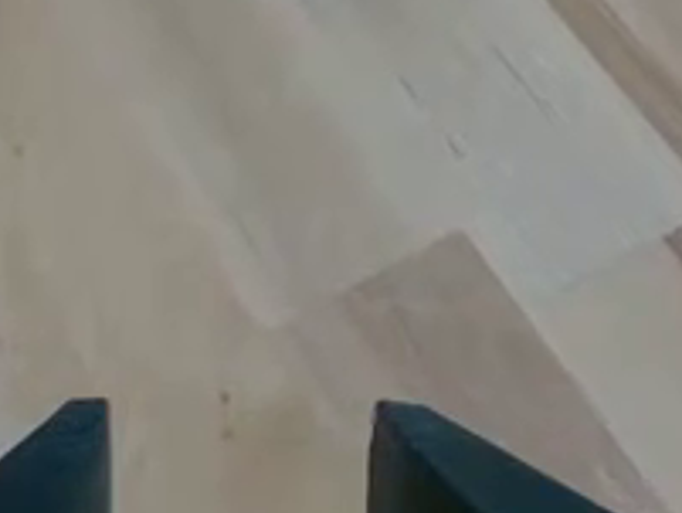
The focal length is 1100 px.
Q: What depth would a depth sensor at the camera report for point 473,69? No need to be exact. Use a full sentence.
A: Point 473,69 lies at roughly 23 cm from the camera.
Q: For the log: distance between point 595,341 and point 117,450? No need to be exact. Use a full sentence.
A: A string stretched from point 595,341 to point 117,450 would measure 9 cm.
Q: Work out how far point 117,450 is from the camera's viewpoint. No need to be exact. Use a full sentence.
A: Point 117,450 is at a depth of 20 cm.
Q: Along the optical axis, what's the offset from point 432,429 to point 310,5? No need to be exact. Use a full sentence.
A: The range offset of point 310,5 beyond point 432,429 is 14 cm.
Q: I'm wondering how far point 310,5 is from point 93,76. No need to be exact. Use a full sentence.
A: The segment joining point 93,76 and point 310,5 has a length of 5 cm.
